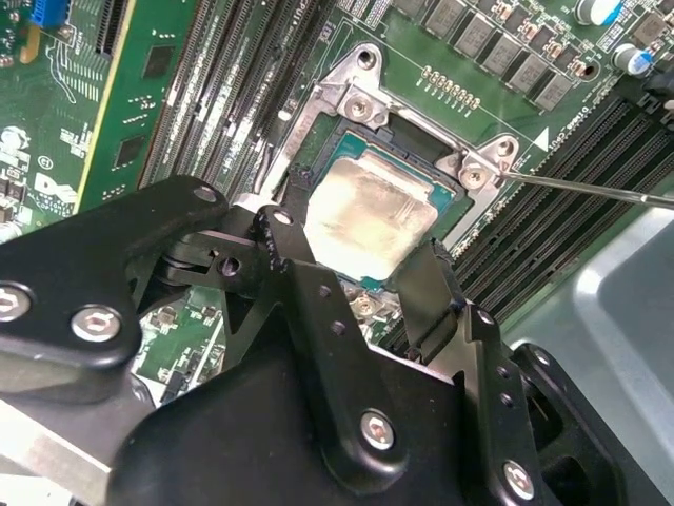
[request] Please give distance of the cpu at <358, 216> from the spot at <560, 337>. A rough figure will do.
[reply] 10 cm
[request] I want to know how far the spot at <573, 480> is from the spot at <376, 178>. A rough figure will do.
[reply] 10 cm
[request] Verify: the spot at <573, 480> has smaller depth from the camera than the cpu at <358, 216>. Return a boolean.
[reply] true
[request] Distance of the spot at <254, 157> relative to the spot at <399, 43>? A rough figure will do.
[reply] 6 cm
[request] Give the depth of the spot at <560, 337> relative to the camera. A rough figure will do.
[reply] 17 cm
[request] Depth to the spot at <376, 178>, please. A rough figure will do.
[reply] 14 cm
